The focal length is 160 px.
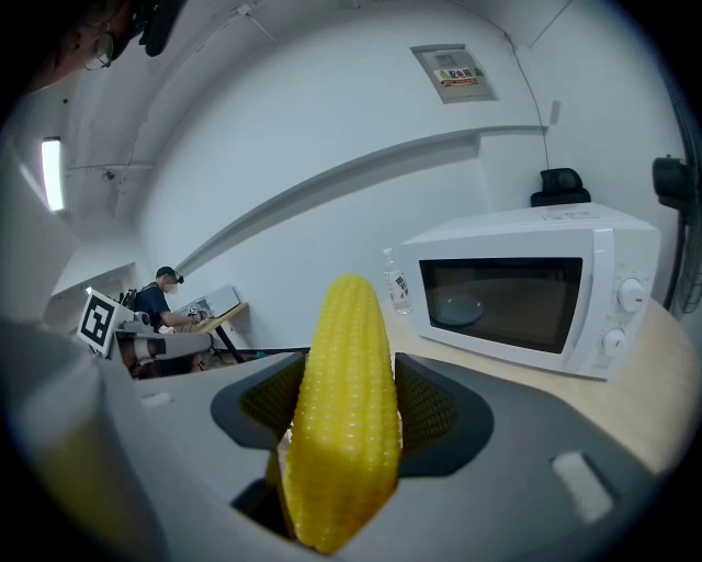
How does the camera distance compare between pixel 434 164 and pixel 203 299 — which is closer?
pixel 434 164

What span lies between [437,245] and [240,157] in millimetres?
1552

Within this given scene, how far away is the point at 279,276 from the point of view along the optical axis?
1429 mm

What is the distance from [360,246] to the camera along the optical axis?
47.21 inches

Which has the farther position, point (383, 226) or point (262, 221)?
point (262, 221)

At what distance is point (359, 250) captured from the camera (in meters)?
1.212

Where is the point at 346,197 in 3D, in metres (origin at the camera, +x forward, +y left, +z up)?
(1.113, 0.036, 0.555)

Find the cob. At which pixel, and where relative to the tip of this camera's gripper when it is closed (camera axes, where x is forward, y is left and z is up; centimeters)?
(344, 406), offset (-4.9, -0.4, -0.1)

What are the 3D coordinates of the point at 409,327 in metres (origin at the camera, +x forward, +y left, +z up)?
(0.462, -0.173, -0.156)

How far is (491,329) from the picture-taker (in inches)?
9.51

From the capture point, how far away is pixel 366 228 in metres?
1.152

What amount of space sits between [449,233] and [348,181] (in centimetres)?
100.9

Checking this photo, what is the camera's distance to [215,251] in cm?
153.4

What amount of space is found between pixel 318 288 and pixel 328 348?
132.5 centimetres

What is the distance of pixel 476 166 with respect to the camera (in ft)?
2.795

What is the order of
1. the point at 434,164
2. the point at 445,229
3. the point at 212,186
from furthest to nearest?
the point at 212,186 → the point at 434,164 → the point at 445,229

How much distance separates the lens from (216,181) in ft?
3.660

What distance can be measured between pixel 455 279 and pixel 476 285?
38mm
